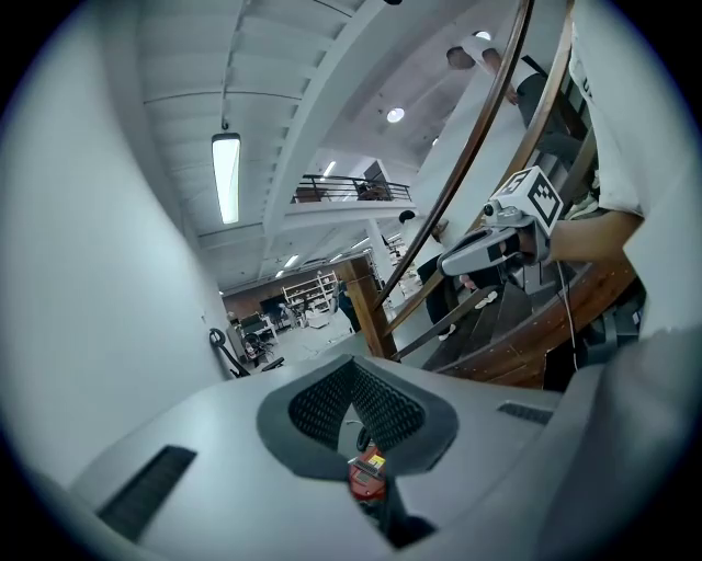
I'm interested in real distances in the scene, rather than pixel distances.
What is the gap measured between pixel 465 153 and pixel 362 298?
0.985 meters

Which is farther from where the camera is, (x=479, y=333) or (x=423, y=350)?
(x=423, y=350)

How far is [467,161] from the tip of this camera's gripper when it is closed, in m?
0.739

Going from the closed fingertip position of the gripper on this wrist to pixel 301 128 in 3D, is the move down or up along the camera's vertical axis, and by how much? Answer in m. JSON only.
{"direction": "up", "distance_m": 1.221}

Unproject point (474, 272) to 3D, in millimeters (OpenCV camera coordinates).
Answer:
(172, -7, 201)

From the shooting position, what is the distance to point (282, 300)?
18.449 feet

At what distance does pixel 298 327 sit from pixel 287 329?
0.403 meters

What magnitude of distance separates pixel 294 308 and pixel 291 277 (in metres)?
1.198

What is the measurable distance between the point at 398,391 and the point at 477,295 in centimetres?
74.4

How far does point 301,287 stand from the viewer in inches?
234.37

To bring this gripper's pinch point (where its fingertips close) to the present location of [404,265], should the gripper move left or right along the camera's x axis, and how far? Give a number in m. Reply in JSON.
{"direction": "right", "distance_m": 0.272}

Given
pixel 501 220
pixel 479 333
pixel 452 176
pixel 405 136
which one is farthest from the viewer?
pixel 405 136

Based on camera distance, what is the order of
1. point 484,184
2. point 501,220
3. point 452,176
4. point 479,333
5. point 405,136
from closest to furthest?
point 501,220, point 452,176, point 479,333, point 484,184, point 405,136

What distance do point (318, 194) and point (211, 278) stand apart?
276.8 centimetres

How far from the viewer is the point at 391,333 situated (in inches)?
47.72

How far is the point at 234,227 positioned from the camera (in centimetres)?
232.0

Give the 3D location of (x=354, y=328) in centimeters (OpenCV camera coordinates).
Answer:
(7.1, 110.9, 350.4)

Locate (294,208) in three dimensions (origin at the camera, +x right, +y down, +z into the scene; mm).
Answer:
(-1037, -1255, 2789)

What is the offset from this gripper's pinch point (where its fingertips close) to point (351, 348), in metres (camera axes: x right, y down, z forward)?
(-0.008, 1.158, 2.544)

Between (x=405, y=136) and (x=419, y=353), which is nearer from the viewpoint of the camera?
(x=419, y=353)

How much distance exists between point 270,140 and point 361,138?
447.5cm

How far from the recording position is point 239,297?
5.158 meters

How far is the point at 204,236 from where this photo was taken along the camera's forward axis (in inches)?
81.26

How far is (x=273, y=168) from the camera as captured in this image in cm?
153.9

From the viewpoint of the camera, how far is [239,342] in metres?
2.220

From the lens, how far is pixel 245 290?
5.277m
